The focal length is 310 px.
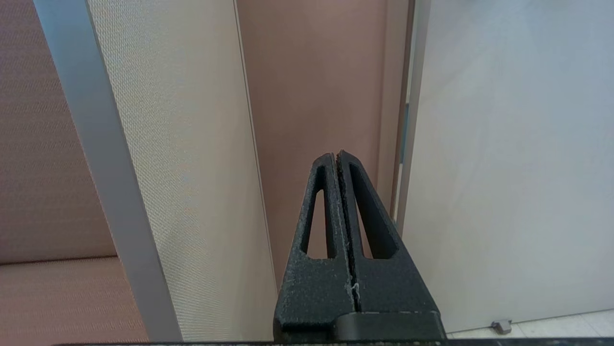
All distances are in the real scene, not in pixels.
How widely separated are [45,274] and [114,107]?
0.655m

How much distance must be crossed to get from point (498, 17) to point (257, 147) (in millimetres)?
442

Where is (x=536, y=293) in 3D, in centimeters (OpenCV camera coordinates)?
(58.0, 29.7, 78.7)

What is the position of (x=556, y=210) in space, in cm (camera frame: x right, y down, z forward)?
(52.8, 7.3, 65.8)

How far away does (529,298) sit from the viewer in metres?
0.793

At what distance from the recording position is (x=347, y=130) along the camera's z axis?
0.591m

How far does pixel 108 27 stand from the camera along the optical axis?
0.122 meters

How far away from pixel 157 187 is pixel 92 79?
5.7 centimetres

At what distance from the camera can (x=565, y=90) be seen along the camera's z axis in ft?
1.739

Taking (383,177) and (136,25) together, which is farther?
(383,177)

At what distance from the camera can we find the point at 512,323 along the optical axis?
2.727ft

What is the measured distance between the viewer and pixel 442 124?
54.3 centimetres

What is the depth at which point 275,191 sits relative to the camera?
0.640 meters

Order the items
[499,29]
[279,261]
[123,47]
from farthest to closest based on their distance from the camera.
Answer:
[279,261] > [499,29] > [123,47]

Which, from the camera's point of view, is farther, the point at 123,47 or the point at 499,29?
the point at 499,29

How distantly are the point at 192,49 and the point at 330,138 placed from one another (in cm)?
39.2

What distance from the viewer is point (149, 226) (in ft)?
0.484

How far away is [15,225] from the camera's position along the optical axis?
1.837 ft

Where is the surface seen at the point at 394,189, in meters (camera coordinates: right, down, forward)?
(0.172, 0.025, 0.621)

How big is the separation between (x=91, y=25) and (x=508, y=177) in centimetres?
68.4

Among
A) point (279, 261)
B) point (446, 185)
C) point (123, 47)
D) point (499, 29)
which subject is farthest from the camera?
point (279, 261)

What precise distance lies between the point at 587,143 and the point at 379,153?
0.390 m
